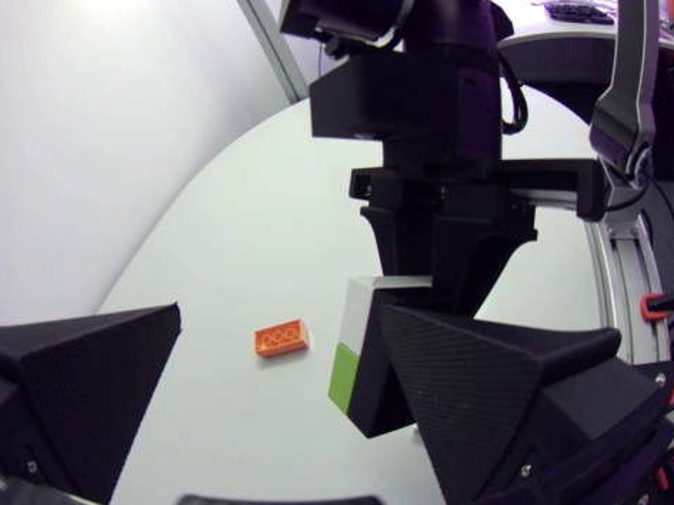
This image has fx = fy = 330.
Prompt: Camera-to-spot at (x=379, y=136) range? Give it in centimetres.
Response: about 13.8 centimeters

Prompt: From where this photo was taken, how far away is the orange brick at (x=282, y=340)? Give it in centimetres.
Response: about 38.0 centimeters

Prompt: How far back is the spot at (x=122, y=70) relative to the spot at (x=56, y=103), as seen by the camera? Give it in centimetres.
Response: about 13.9 centimeters

